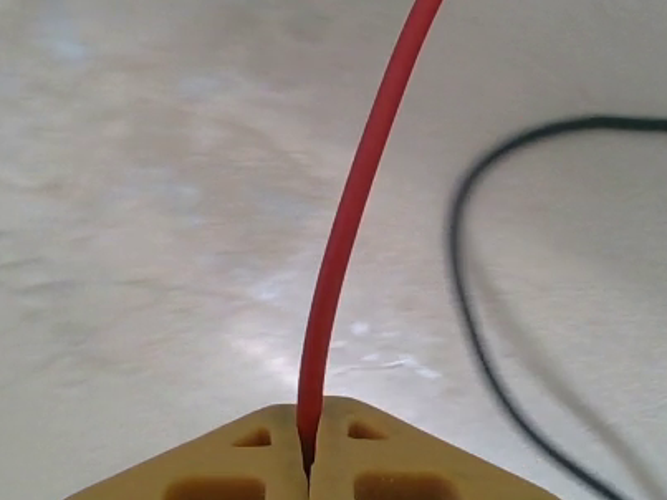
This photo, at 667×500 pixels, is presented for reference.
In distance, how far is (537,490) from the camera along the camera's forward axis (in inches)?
2.76

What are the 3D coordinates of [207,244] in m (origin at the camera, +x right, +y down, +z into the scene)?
(-0.038, -0.002, 0.195)

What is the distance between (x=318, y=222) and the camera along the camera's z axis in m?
0.183

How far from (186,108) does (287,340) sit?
0.075 metres

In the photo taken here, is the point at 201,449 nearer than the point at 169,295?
Yes

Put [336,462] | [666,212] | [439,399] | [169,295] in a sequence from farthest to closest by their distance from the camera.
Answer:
1. [169,295]
2. [439,399]
3. [666,212]
4. [336,462]

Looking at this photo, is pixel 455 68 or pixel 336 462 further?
pixel 455 68

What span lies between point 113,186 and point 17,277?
51 millimetres

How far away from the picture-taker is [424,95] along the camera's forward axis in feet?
0.558

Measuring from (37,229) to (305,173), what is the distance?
0.323ft

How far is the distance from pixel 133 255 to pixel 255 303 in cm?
4.4

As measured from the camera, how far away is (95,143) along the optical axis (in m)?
0.204

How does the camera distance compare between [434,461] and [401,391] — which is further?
[401,391]

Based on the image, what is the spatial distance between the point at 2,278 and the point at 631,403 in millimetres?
198

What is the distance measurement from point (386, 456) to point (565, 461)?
110 millimetres

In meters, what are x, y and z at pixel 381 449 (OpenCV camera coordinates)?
(0.006, 0.023, 0.078)

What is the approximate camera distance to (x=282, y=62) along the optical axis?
0.595 feet

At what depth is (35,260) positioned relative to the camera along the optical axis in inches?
8.53

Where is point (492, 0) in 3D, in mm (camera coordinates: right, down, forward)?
(40, -63, 162)

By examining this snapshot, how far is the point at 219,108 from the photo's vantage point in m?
0.189

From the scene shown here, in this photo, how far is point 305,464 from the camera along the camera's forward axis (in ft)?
0.249

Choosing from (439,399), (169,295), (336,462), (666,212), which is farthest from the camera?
(169,295)

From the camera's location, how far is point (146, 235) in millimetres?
202
